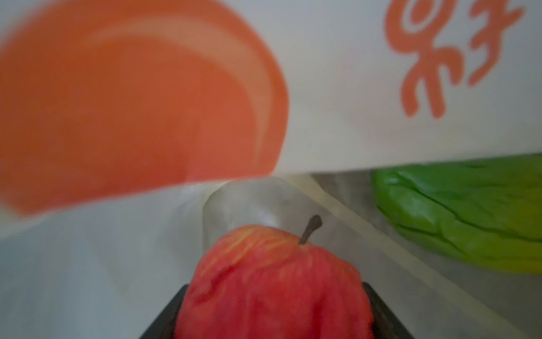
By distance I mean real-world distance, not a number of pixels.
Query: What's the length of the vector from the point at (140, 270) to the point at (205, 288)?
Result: ~5.6 inches
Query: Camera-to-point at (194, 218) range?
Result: ~7.0 inches
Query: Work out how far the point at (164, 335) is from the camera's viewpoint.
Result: ~2.8 inches
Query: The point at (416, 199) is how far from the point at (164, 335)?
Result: ~4.1 inches
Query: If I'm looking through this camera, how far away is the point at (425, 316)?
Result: ~4.9 inches
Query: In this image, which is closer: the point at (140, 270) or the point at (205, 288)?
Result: The point at (205, 288)
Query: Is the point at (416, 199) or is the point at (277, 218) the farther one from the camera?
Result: The point at (277, 218)
